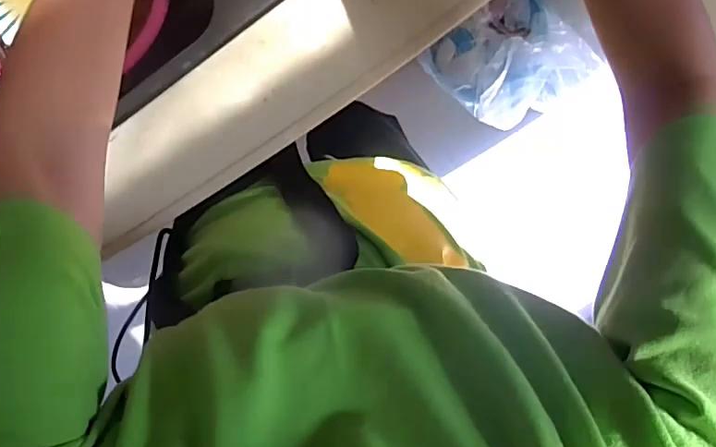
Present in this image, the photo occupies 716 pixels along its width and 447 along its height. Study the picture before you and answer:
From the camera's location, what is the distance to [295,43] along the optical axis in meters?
0.456

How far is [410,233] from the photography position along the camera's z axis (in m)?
0.454

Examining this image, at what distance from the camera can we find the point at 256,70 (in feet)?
1.520

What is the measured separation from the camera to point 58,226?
22.2 centimetres

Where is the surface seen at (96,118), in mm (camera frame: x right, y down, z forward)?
(-138, -53, 276)

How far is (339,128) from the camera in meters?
0.985

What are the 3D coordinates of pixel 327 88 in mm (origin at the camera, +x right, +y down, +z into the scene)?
(-25, -113, 473)

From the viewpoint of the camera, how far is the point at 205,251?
46.8 centimetres

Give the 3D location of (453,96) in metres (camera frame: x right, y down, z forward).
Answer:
(0.175, -0.215, 0.993)

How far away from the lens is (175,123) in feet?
1.544

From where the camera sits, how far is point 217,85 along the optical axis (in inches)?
18.27

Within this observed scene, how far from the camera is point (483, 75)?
96.5 centimetres
